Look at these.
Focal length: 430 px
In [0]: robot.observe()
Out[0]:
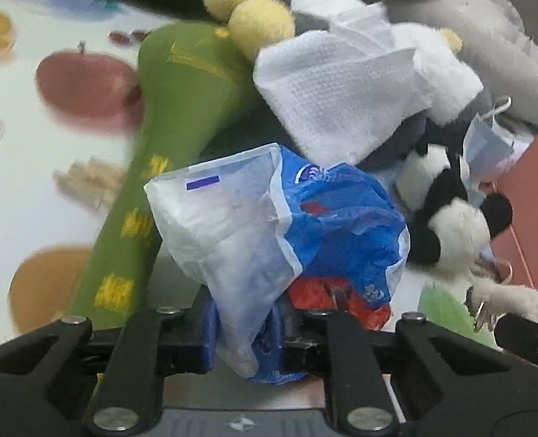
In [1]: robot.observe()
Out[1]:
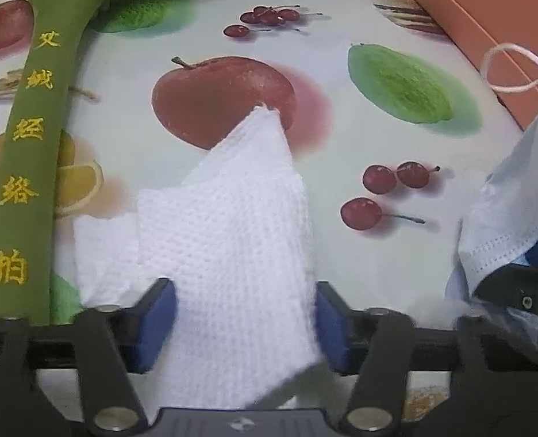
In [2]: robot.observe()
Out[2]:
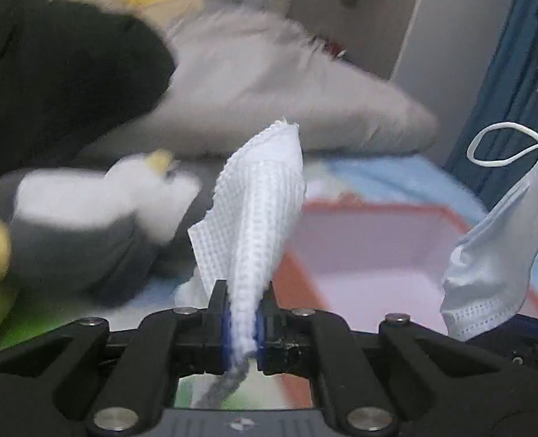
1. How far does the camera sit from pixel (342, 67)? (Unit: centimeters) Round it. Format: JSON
{"answer_cm": 130}
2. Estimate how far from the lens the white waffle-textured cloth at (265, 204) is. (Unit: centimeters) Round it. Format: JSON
{"answer_cm": 17}
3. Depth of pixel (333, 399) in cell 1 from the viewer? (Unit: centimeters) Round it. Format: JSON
{"answer_cm": 14}
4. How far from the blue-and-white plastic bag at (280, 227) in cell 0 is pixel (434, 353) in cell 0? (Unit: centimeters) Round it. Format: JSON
{"answer_cm": 7}
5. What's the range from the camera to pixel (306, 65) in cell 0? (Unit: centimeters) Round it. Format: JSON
{"answer_cm": 26}
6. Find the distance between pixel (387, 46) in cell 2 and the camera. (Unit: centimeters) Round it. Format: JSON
{"answer_cm": 195}
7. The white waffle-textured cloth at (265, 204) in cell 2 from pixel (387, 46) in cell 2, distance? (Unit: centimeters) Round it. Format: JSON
{"answer_cm": 205}
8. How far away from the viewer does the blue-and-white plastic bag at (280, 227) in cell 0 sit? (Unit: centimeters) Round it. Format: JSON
{"answer_cm": 14}
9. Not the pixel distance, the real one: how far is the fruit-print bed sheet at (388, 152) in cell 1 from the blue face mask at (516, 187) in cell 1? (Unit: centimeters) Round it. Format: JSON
{"answer_cm": 8}
